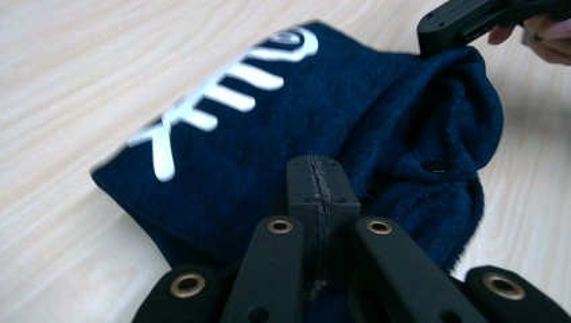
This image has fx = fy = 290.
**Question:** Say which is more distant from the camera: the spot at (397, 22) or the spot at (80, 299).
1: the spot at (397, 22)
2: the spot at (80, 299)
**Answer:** 1: the spot at (397, 22)

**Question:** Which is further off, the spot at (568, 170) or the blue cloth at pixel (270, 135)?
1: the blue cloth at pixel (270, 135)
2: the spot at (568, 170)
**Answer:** 2: the spot at (568, 170)

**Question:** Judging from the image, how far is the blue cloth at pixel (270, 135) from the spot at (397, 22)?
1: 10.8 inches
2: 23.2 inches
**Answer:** 1: 10.8 inches

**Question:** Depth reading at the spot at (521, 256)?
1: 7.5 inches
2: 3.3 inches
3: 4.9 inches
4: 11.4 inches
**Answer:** 1: 7.5 inches

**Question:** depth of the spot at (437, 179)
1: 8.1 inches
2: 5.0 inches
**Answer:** 2: 5.0 inches

